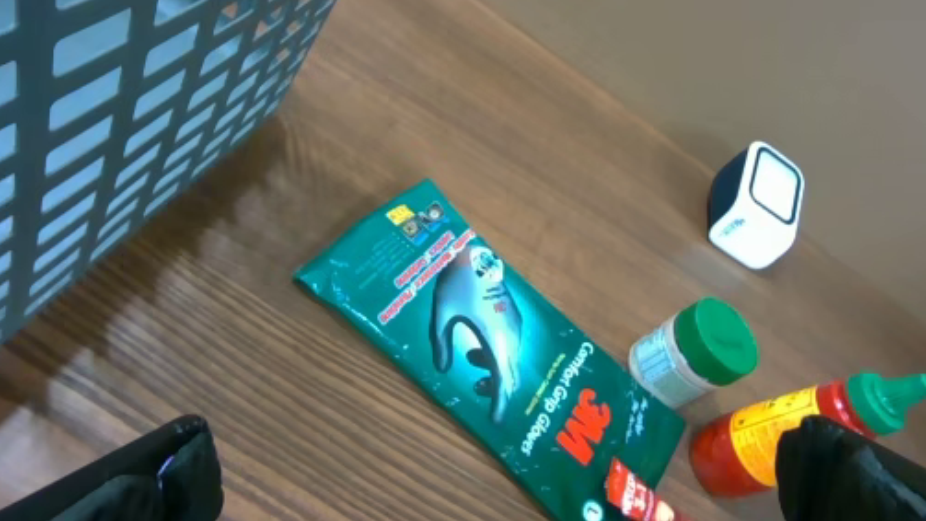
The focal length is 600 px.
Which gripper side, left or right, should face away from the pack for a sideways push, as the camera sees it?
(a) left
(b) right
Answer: (b)
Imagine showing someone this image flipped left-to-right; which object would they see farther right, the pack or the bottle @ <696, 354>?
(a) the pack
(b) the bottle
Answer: (a)
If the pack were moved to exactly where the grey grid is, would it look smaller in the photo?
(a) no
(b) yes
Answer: (a)
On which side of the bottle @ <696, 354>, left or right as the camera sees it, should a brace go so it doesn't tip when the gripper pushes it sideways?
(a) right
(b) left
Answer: (a)
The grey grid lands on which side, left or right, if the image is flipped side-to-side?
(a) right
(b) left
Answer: (a)
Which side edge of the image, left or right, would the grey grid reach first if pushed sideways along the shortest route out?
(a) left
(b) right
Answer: (a)
